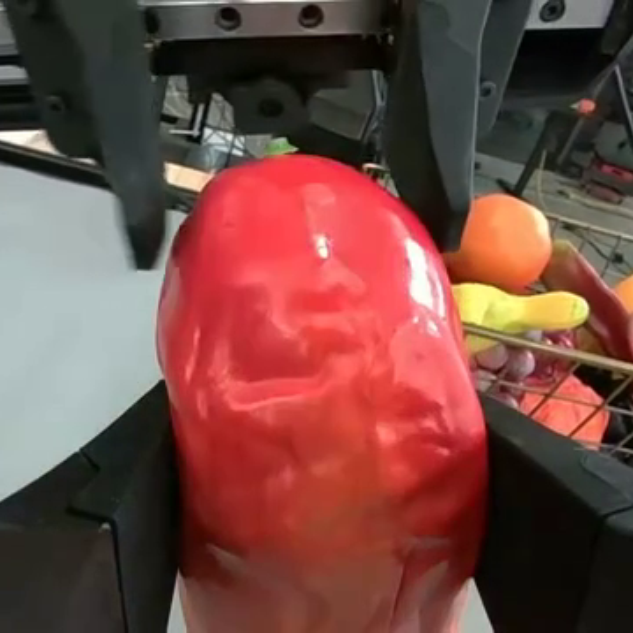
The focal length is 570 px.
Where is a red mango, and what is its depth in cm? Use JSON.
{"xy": [331, 424], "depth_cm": 7.6}
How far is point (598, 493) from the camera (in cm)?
6.4
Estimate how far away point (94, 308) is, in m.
0.384
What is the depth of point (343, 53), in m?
0.142
